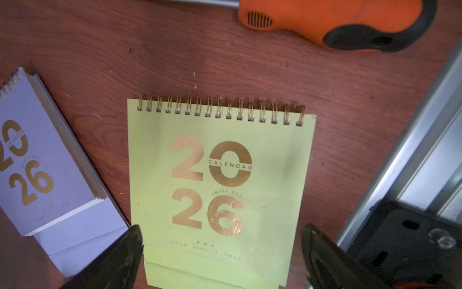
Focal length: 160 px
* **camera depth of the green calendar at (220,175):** 5.4 inches
